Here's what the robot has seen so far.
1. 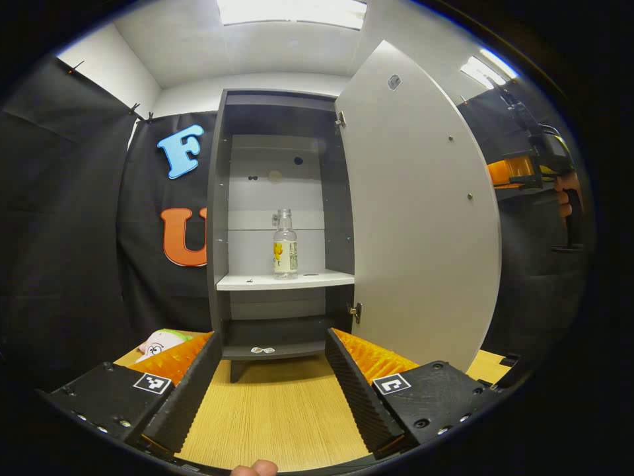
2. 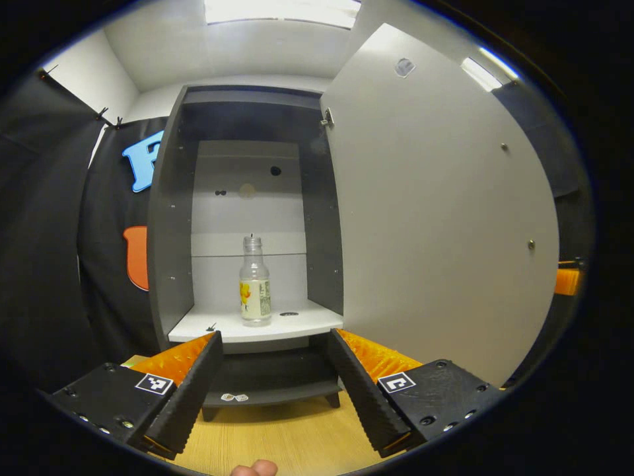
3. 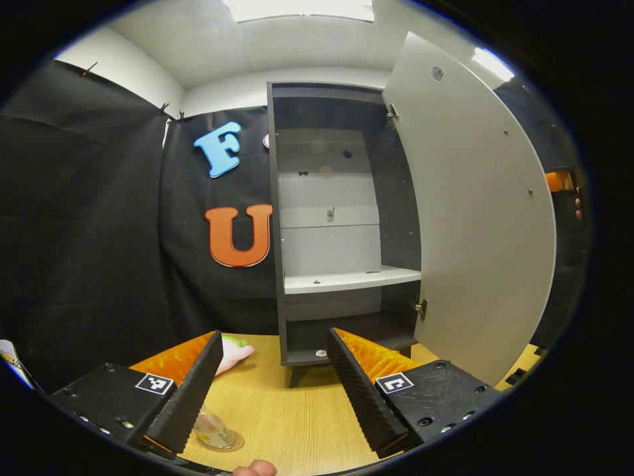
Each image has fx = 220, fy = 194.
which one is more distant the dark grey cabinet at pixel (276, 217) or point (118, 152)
point (118, 152)

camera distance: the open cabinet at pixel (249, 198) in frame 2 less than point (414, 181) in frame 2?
no

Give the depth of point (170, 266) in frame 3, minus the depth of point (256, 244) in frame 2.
38.9 centimeters

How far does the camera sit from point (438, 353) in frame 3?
34.0 centimeters

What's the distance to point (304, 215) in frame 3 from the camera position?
68.3 centimeters

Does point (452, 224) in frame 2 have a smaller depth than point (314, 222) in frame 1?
yes

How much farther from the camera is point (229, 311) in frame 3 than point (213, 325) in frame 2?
45.4 centimeters

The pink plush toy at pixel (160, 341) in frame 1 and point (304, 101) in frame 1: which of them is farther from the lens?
point (304, 101) in frame 1

